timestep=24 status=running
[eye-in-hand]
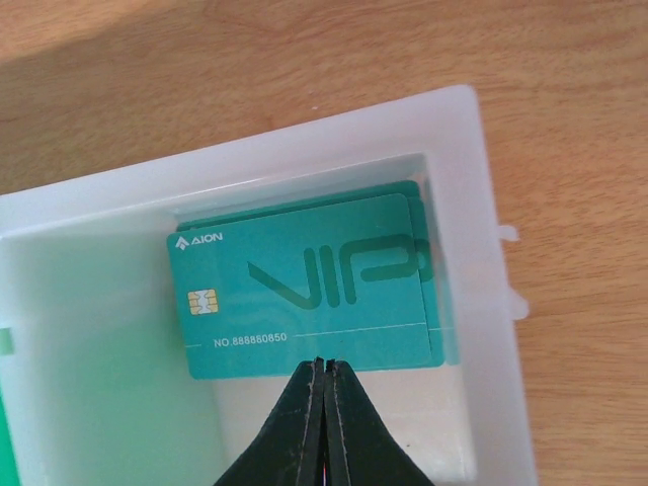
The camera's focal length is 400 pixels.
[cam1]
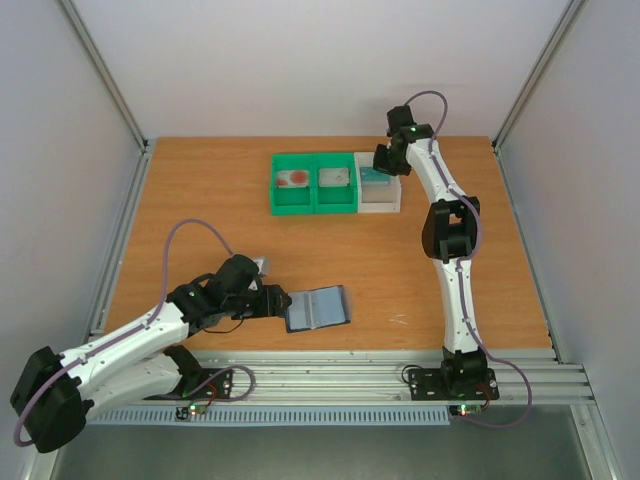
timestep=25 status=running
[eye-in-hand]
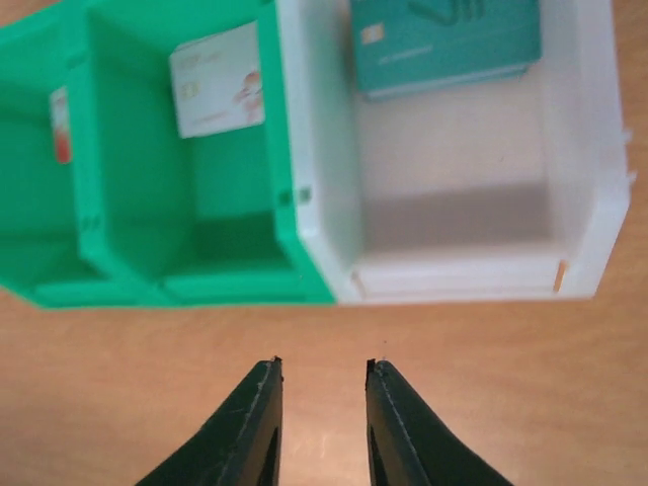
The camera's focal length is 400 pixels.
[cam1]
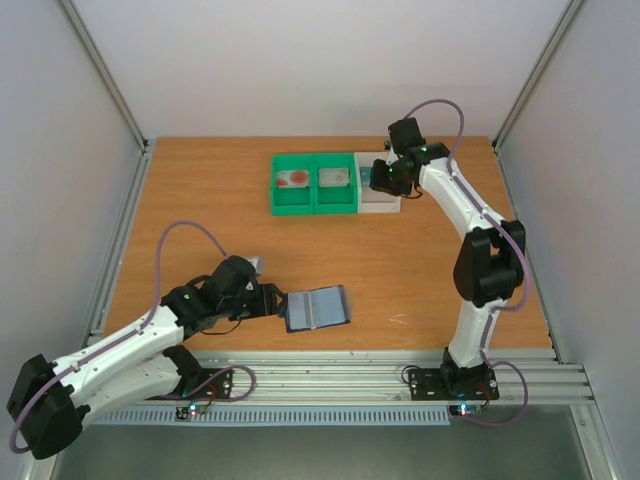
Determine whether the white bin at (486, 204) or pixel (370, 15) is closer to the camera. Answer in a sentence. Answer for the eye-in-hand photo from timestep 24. That would be the white bin at (486, 204).
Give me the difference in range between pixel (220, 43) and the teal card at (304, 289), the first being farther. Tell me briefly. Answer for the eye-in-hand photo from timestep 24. by 3.2 cm
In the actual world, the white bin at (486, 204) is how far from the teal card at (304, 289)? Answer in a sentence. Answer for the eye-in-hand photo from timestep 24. The distance is about 7.1 cm.
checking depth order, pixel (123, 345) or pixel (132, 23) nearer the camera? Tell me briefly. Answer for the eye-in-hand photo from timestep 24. Should be pixel (123, 345).
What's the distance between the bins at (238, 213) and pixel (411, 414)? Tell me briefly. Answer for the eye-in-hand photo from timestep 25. Roughly 22.1 cm in a straight line.
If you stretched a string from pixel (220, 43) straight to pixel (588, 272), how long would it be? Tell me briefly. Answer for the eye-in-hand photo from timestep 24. 16.3 cm or so.
